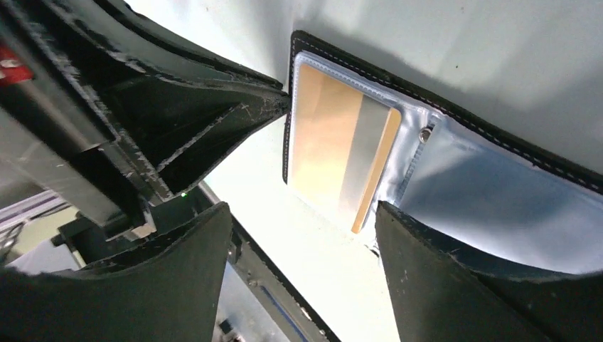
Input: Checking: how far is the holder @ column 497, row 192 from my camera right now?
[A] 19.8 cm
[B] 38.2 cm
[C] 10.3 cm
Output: C
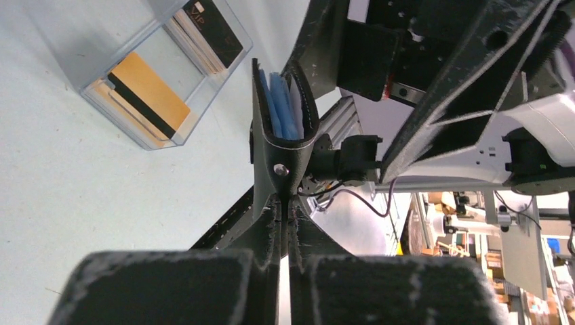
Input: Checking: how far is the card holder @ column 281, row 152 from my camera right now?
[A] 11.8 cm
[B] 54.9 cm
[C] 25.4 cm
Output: A
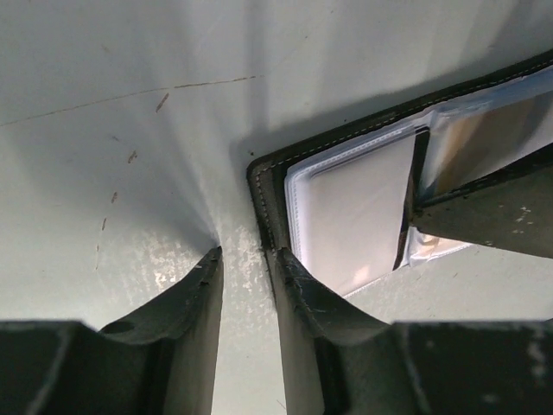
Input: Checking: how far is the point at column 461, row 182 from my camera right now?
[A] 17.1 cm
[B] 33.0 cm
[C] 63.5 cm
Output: A
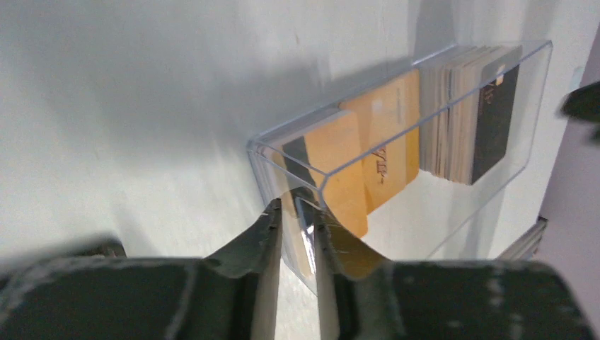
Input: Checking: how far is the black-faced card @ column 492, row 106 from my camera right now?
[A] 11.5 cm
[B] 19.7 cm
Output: B
